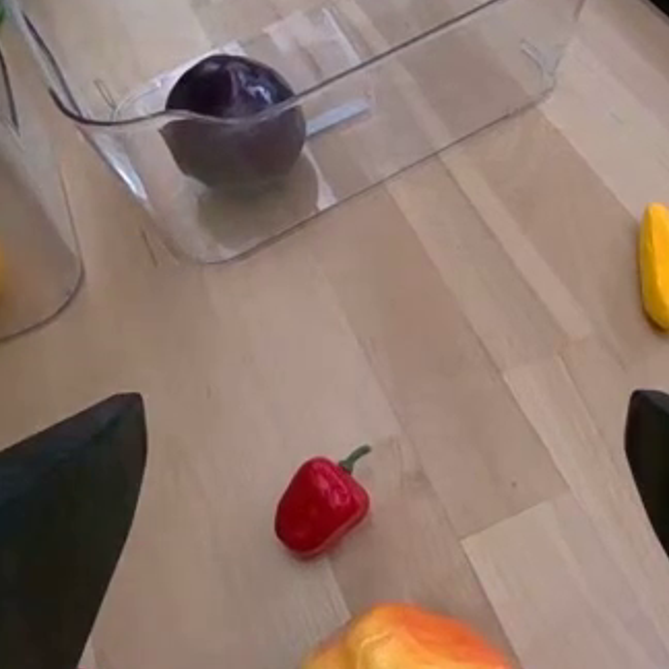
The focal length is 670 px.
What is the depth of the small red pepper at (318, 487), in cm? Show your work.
True size ≈ 2.9 cm
Edges: (299, 468), (356, 525)
Size in pixels = √((356 - 299)² + (525 - 468)²) = 81 px
Distance from the camera = focal length × true size / size in pixels = 670 × 2.9 / 81 = 24.0 cm
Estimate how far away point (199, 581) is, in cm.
25.8
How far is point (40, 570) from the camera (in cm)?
7.4
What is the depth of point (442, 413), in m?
0.280
